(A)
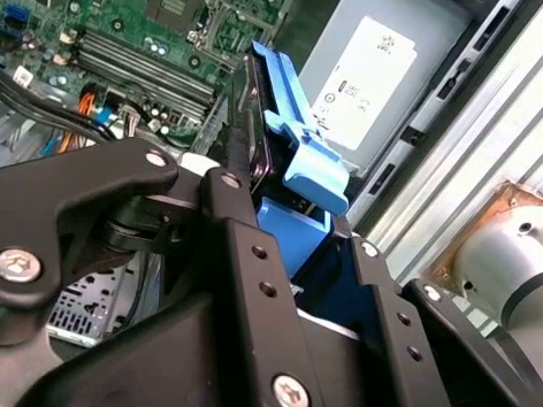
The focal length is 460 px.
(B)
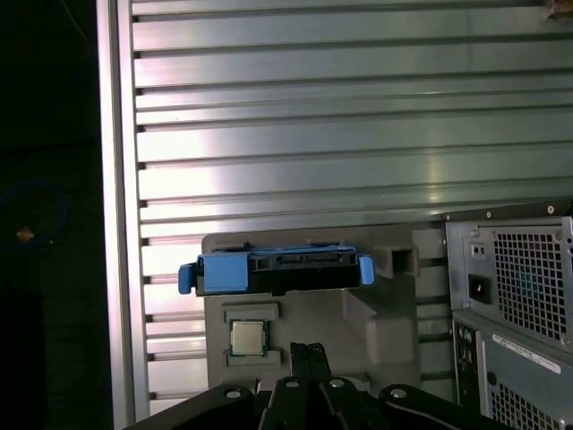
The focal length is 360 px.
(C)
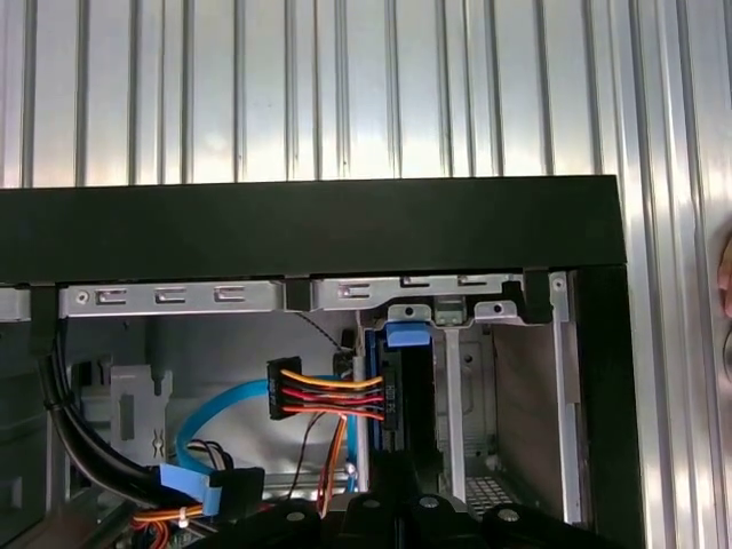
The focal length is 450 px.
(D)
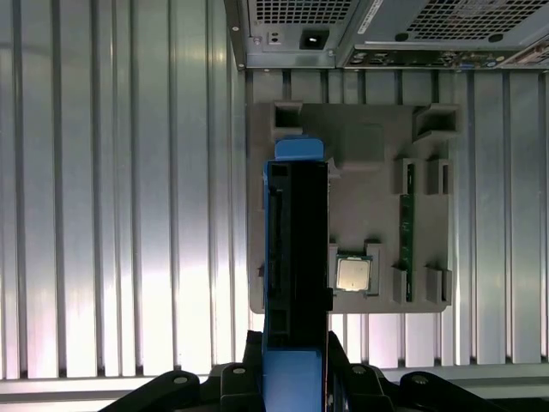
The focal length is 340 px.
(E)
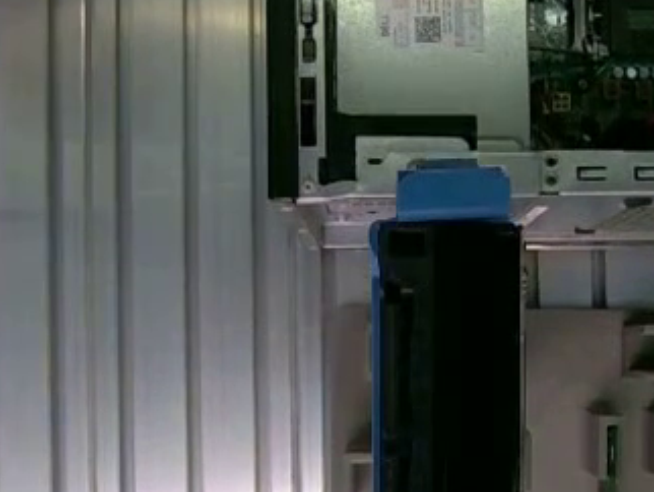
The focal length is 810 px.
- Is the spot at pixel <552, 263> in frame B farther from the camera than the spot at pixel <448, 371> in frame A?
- yes
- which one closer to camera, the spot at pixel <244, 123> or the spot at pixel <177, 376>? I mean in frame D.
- the spot at pixel <177, 376>
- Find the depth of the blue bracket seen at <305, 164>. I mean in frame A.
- 13.3 cm
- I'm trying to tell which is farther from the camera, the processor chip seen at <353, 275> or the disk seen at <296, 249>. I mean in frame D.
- the processor chip
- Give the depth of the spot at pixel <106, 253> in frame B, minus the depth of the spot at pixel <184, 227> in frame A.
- 26.1 cm
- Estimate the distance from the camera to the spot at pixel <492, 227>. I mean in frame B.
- 31.0 cm
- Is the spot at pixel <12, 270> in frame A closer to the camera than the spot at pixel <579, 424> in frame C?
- yes
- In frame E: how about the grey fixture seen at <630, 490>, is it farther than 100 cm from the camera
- no
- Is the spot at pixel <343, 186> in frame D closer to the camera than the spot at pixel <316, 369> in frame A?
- no
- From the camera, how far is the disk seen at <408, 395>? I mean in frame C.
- 18.5 cm
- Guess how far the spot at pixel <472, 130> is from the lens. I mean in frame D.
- 36.2 cm
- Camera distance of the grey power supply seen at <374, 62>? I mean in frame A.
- 29.3 cm
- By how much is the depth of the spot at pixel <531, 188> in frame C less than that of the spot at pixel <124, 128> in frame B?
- 19.9 cm
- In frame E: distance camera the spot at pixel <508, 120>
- 31.5 cm
